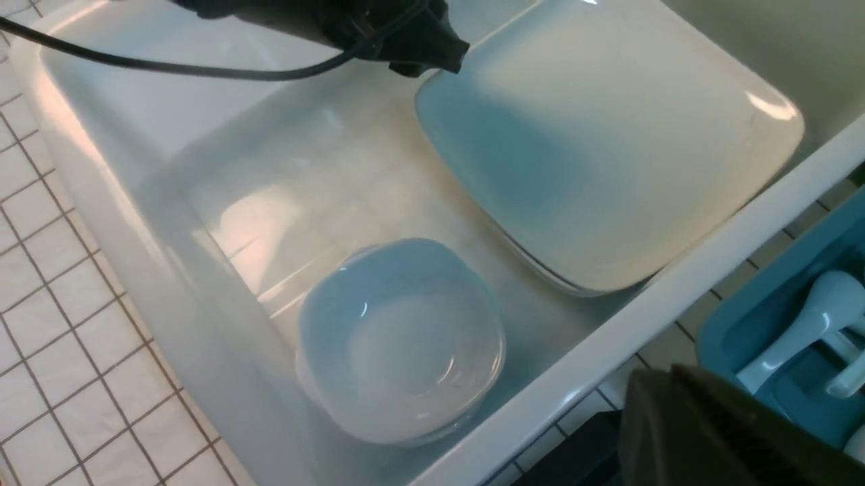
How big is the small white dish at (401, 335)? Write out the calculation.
Physical size: about 12.9 cm
Edges: (329, 415), (472, 271)
Size in the image = sqrt((472 - 329)^2 + (415 - 271)^2) = 203 px
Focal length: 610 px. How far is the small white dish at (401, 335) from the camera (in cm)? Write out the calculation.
Distance from the camera = focal length * physical size / size in the image = 610 * 12.9 / 203 = 38.8 cm
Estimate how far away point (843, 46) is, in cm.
44.4
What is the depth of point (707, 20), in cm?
53.0
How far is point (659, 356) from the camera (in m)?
0.445
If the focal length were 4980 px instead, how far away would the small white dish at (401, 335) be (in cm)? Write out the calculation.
Distance from the camera = focal length * physical size / size in the image = 4980 * 12.9 / 203 = 316.5 cm
